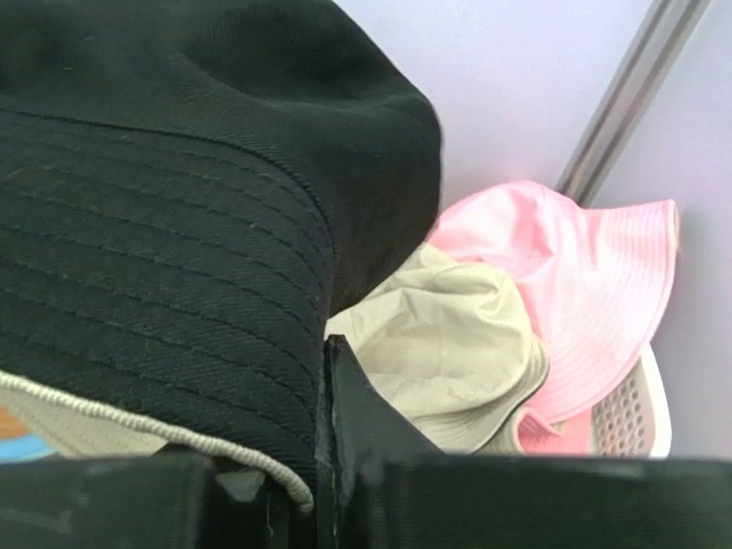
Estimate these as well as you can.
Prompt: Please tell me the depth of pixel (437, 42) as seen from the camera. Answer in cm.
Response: 60.2 centimetres.

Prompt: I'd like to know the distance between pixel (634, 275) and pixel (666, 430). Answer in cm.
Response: 13.7 centimetres.

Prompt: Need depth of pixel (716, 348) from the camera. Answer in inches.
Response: 23.3 inches.

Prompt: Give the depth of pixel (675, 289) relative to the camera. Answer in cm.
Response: 63.5 centimetres.

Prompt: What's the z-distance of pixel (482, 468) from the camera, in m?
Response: 0.035 metres.

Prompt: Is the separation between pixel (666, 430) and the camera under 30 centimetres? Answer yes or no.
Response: No.

